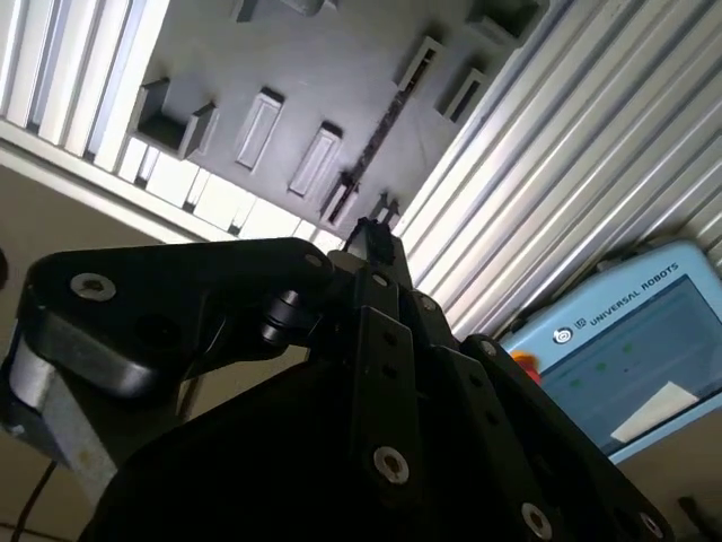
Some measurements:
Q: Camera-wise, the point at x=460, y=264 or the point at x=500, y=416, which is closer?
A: the point at x=500, y=416
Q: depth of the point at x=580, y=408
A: 17 inches
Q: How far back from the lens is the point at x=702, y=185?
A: 14 inches
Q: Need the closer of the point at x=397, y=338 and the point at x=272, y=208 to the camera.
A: the point at x=397, y=338
